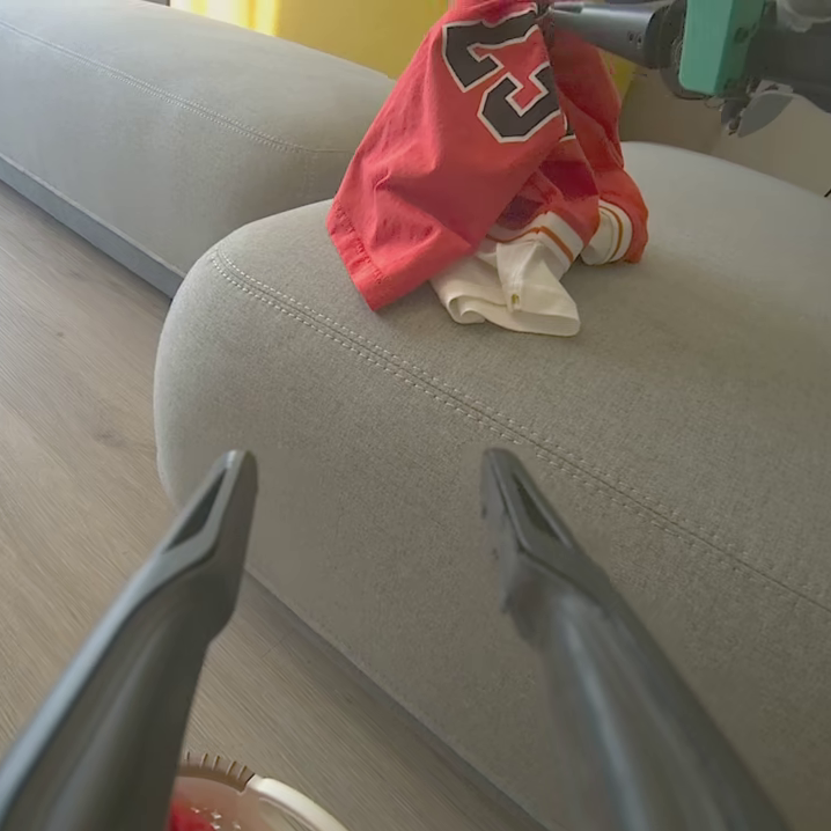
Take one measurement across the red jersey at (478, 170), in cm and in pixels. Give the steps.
Real size ≈ 21.9 cm
Edges: (380, 111), (632, 262)
Size in the image = sqrt((632 - 380)^2 + (262 - 111)^2) = 294 px
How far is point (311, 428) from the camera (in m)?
0.374
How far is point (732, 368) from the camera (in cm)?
35.1
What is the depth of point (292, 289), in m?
0.384
